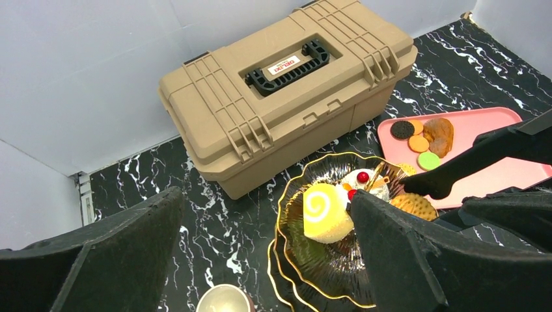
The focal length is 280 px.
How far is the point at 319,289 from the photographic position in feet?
0.889

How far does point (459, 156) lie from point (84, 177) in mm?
775

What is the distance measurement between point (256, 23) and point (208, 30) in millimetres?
103

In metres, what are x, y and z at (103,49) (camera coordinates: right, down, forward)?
(-0.307, -0.201, 0.510)

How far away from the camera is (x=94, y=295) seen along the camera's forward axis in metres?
0.075

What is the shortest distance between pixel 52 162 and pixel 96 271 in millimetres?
723

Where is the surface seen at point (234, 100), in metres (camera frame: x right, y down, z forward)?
(-0.059, -0.095, 0.457)

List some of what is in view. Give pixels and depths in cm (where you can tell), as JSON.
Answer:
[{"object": "yellow swirl cake", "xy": [323, 211], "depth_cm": 28.7}, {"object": "pink tray", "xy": [495, 169]}]

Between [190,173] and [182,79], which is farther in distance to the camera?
[190,173]

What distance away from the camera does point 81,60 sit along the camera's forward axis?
50.8cm

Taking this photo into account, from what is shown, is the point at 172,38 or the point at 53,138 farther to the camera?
the point at 53,138

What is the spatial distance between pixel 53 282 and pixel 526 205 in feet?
0.694

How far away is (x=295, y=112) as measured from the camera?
18.03 inches

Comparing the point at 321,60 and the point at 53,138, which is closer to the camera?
the point at 321,60

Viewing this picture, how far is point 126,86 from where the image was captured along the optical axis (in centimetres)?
58.2

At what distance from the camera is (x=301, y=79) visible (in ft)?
1.516

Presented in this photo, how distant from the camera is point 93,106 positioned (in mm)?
580

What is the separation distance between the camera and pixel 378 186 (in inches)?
12.18
